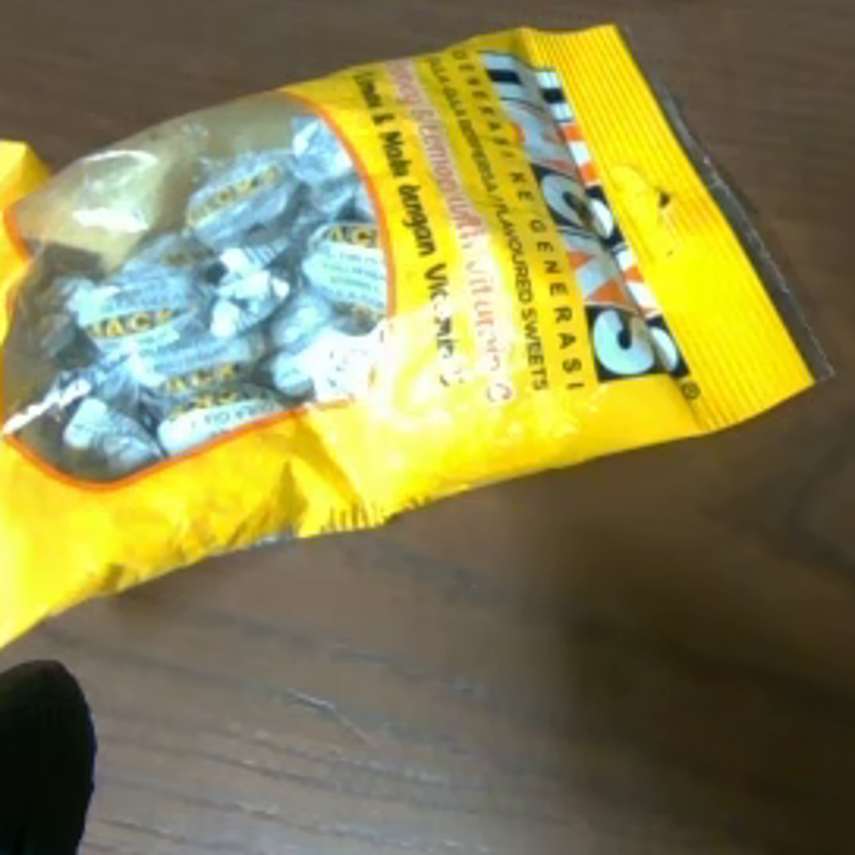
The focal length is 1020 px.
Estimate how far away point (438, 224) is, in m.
0.19
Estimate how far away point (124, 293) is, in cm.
19.2
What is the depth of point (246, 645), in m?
0.20
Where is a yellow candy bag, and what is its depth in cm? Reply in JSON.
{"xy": [394, 290], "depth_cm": 18.8}
